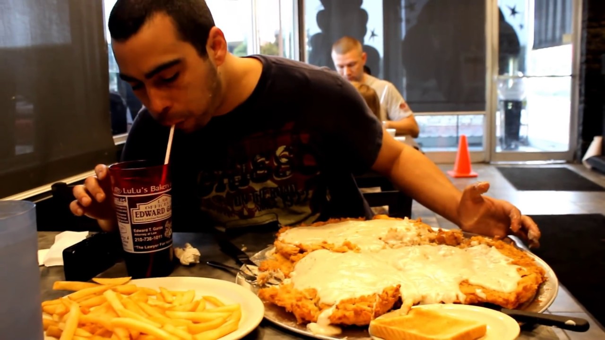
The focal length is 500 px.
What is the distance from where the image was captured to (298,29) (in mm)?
7328

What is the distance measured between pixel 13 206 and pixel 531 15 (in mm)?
7540

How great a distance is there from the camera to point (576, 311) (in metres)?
2.22

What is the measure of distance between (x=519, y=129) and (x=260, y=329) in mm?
7218

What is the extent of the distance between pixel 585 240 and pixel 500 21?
4.30 metres

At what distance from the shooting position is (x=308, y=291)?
33.1 inches

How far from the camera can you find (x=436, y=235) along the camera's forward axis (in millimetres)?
1109

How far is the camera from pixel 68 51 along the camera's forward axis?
2004 millimetres

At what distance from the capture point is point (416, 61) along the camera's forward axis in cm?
725

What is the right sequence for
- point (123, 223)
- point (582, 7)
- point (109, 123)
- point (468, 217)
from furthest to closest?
1. point (582, 7)
2. point (109, 123)
3. point (468, 217)
4. point (123, 223)

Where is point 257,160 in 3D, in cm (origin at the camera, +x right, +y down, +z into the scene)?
(-13, -3, 147)

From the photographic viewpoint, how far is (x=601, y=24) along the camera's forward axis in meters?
6.59

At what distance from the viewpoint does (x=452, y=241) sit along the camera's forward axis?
1095 millimetres

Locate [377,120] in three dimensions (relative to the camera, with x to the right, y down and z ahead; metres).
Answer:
(0.24, -0.16, 1.58)

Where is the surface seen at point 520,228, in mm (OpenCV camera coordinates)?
(522, 140, 1203)

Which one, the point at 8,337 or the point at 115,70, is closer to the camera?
the point at 8,337

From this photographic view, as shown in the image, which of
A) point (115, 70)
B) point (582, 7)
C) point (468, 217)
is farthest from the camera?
point (582, 7)

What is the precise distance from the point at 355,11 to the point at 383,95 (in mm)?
2882

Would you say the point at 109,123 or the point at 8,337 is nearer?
the point at 8,337

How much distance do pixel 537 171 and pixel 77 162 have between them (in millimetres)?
5818

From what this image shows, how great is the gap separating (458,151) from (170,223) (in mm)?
5830

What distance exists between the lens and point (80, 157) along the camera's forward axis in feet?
6.89

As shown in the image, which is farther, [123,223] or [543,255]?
[543,255]
